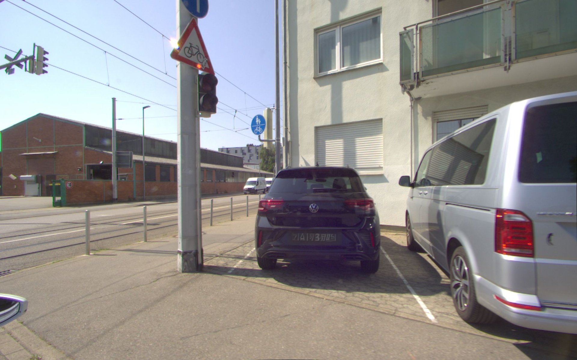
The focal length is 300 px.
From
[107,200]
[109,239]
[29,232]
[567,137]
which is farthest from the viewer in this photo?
[107,200]

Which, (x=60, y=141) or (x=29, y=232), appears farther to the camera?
(x=60, y=141)

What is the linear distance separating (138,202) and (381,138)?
81.9ft

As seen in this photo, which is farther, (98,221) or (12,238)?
(98,221)

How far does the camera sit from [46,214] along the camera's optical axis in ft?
59.5

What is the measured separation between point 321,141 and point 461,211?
19.8 ft

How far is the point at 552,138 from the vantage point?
2.04 meters

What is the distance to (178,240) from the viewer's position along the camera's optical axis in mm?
7555

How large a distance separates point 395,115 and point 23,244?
10010mm

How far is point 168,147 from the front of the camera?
43717mm

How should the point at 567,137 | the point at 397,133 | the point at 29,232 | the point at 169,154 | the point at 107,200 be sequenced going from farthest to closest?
the point at 169,154 → the point at 107,200 → the point at 29,232 → the point at 397,133 → the point at 567,137

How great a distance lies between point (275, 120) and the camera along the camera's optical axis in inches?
337

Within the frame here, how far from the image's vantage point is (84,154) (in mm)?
31183

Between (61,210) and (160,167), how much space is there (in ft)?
45.2

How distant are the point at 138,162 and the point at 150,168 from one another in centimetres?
172

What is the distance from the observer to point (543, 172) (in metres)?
1.98

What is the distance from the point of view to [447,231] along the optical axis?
3.32 m

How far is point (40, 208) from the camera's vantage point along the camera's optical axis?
20.8 metres

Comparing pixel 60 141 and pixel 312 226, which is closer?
pixel 312 226

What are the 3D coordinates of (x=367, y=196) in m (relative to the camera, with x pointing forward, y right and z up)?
(3.85, 1.03, -0.13)

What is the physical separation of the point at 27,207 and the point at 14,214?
424 centimetres

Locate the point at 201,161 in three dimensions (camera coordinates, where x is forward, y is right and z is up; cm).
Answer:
(458, -136, 35)

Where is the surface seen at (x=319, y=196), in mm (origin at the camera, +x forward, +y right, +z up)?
(3848, 396, -143)
